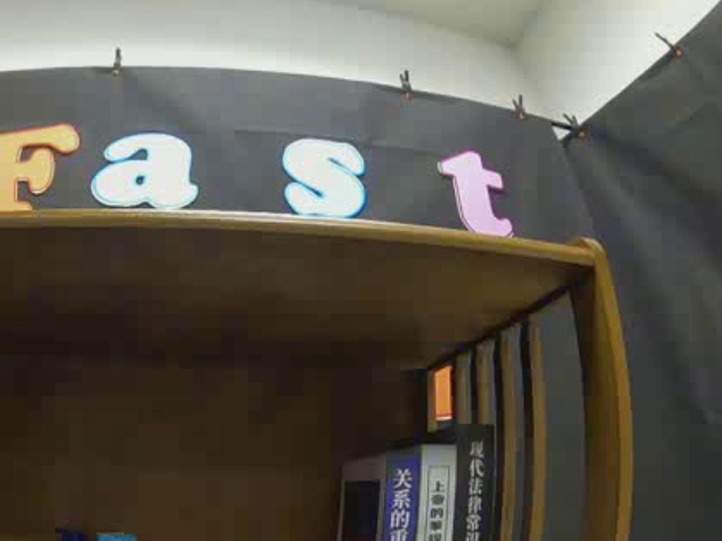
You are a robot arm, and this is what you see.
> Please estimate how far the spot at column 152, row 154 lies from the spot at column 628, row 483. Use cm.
I'd say 137.0 cm.
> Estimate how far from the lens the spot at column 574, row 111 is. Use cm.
That's 201.2 cm.
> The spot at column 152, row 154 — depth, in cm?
Roughly 139.0 cm from the viewpoint.
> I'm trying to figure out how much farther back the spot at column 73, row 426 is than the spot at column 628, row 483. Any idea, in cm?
About 25.7 cm further away.
